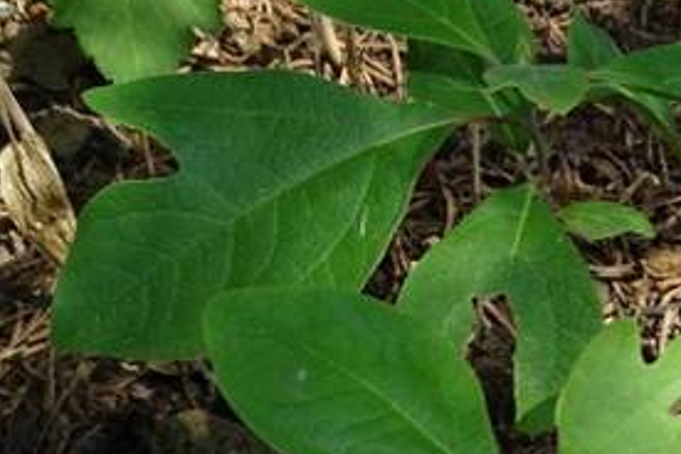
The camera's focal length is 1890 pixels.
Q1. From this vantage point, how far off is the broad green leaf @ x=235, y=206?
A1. Around 521 mm.

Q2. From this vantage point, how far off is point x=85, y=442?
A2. Around 679 mm.

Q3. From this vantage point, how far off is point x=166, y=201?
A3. Around 516 mm.

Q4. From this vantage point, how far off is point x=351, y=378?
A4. Around 480 mm.

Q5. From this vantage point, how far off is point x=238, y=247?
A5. Around 520 mm.

